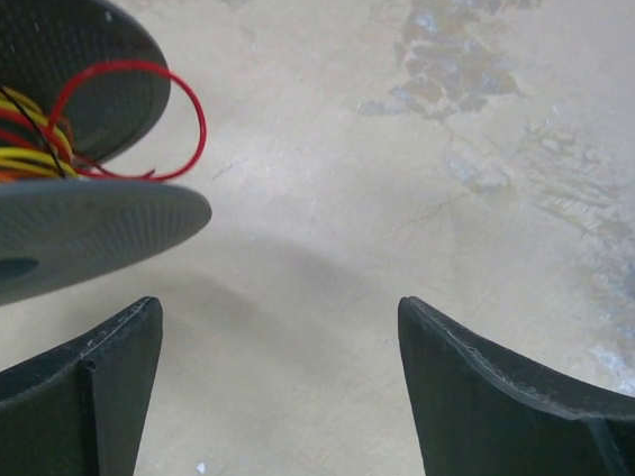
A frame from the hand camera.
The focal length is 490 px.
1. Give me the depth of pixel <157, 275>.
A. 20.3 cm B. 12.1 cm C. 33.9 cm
C. 33.9 cm
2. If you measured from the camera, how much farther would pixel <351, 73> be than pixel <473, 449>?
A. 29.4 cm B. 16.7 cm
A. 29.4 cm
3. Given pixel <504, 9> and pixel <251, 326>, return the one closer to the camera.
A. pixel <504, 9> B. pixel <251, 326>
B. pixel <251, 326>
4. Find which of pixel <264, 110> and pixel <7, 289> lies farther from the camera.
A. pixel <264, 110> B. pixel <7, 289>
A. pixel <264, 110>
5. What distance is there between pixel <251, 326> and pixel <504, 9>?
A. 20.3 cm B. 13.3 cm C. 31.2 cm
C. 31.2 cm
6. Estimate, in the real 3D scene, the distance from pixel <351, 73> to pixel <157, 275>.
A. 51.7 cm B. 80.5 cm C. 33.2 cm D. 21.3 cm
D. 21.3 cm
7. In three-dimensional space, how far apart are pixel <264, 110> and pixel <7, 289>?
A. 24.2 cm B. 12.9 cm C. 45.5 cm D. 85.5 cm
A. 24.2 cm
